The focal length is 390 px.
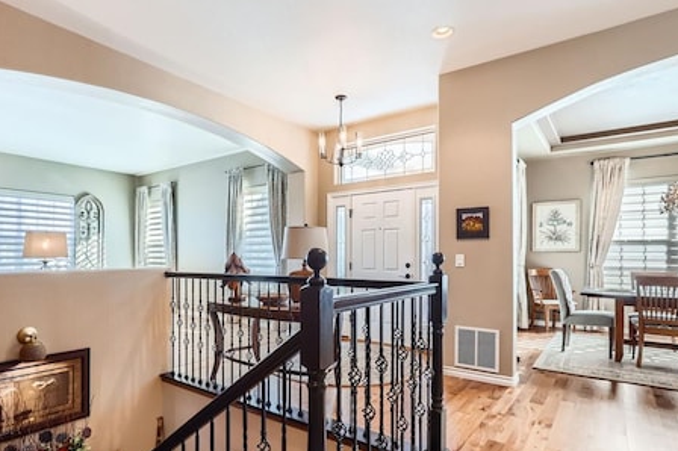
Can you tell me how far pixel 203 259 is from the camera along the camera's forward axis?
7.00 metres

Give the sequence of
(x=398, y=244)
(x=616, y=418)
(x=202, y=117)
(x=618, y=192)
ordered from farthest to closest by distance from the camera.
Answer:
(x=618, y=192) > (x=398, y=244) > (x=202, y=117) > (x=616, y=418)

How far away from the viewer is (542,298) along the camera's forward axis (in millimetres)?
6610

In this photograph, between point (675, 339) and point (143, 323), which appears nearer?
point (143, 323)

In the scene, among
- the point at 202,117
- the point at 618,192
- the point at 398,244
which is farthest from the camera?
the point at 618,192

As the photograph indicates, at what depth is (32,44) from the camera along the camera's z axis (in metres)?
2.93

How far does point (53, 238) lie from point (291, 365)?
11.4 feet

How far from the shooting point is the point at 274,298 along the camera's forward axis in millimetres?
4240

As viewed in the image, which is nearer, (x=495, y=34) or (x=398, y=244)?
(x=495, y=34)

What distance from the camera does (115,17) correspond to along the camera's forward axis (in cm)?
306

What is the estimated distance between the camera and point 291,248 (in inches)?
156

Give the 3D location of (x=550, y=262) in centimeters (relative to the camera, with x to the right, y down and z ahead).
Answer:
(354, 68, 692)

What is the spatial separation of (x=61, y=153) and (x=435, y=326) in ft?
22.3

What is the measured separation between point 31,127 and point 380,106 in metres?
4.63

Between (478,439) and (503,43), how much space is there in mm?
3211

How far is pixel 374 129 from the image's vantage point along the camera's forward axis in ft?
18.0

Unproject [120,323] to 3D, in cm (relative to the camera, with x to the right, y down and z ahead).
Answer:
(-216, 97, 359)

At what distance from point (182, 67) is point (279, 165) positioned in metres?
2.04

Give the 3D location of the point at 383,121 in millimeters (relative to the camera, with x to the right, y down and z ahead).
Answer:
(556, -1338, 5413)

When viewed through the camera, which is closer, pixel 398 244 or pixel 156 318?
pixel 156 318

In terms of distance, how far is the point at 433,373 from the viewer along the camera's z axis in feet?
7.30

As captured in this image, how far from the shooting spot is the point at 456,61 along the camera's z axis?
395cm

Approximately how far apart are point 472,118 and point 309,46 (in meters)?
1.72
